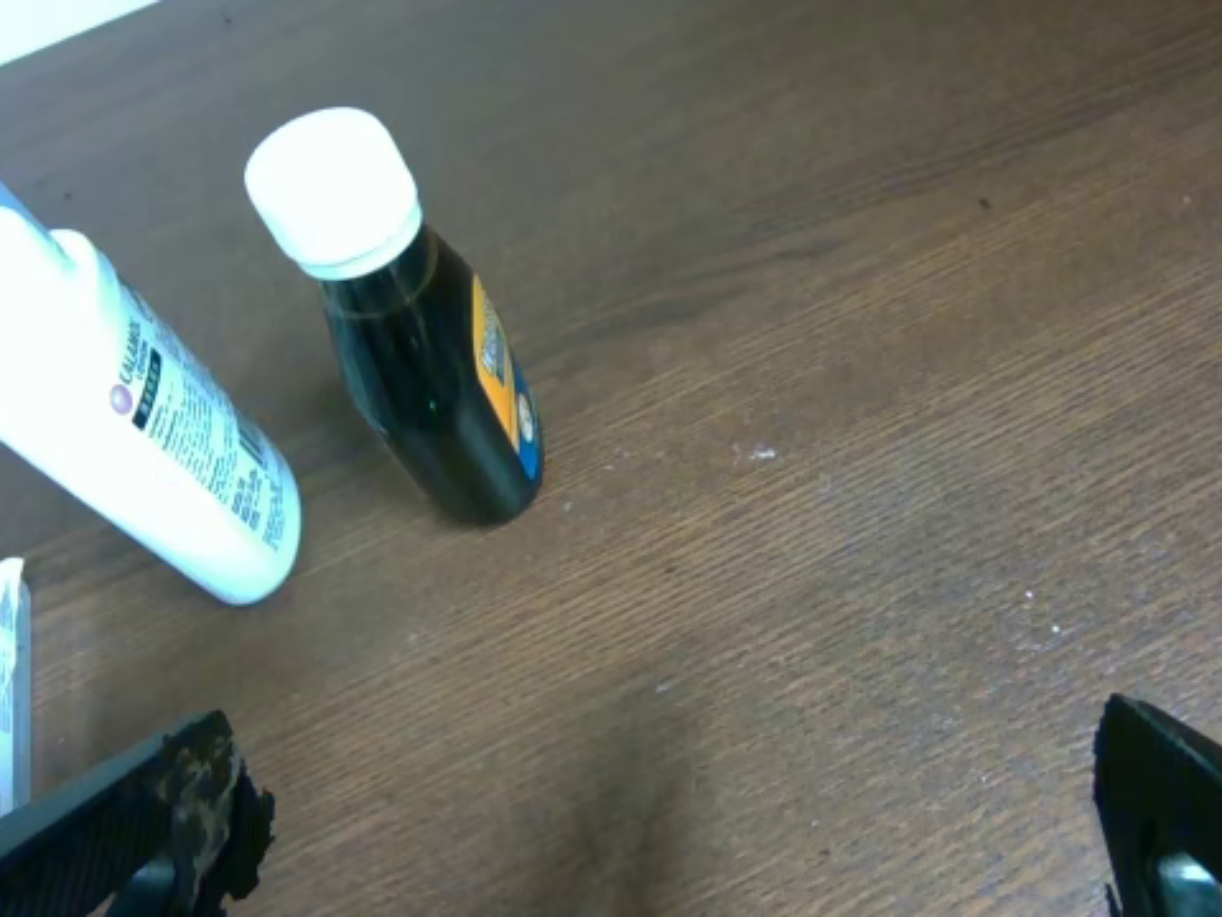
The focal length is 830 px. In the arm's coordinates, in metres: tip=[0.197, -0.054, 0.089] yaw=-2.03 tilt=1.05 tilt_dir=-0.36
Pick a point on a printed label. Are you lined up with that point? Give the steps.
Printed label: pixel (169, 396)
Where the gripper would land if lowered vertically: (718, 884)
Gap right in the picture ~ -0.115 m
Gap up in the picture ~ 0.094 m
Picture right, in the arm's axes = (cos(yaw), sin(yaw)) = (cos(-2.03), sin(-2.03)) = (-0.443, -0.896)
Picture up, in the arm's axes = (-sin(yaw), cos(yaw)) = (0.896, -0.443)
Move = gap right * picture right + gap up * picture up = -0.115 * (-0.443, -0.896) + 0.094 * (0.896, -0.443) = (0.135, 0.061) m
New position = tip + move = (0.197, -0.054) + (0.135, 0.061) = (0.332, 0.007) m
Length of the move = sqrt(0.135**2 + 0.061**2) = 0.148 m
Lined up (within 0.02 m)? 0.148 >= 0.02, so no
